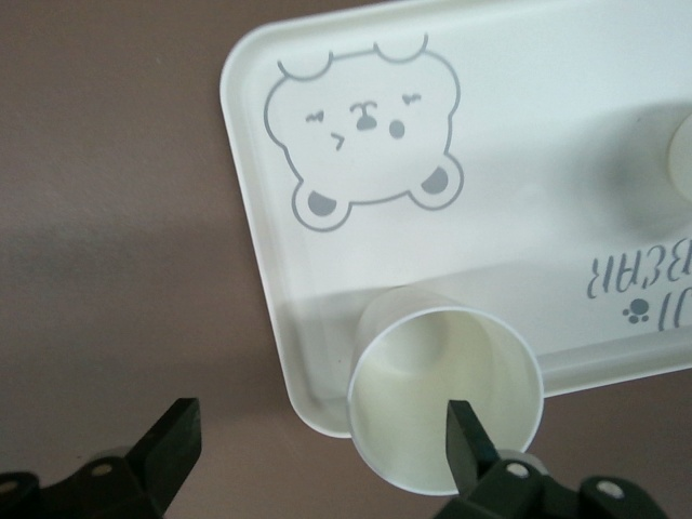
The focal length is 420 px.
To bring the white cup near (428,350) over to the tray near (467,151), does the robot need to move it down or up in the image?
Up.
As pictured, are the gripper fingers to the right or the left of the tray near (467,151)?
Left.
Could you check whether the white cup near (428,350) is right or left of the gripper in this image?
Right.
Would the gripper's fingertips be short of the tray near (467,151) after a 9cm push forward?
No.
